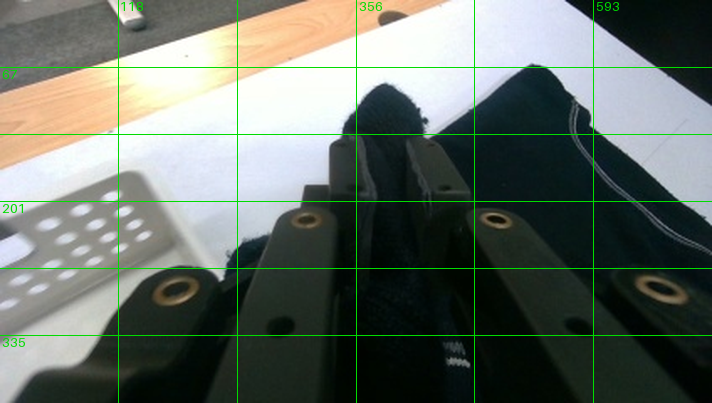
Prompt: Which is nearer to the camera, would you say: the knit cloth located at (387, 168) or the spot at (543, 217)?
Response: the knit cloth located at (387, 168)

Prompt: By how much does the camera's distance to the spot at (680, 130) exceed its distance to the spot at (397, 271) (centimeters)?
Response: 32.9 cm

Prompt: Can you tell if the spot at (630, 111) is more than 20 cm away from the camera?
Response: yes

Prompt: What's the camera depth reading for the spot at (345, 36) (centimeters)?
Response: 43.1 cm

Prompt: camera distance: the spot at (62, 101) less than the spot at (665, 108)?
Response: yes

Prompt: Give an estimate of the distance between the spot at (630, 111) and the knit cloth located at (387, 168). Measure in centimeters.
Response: 45.1 cm

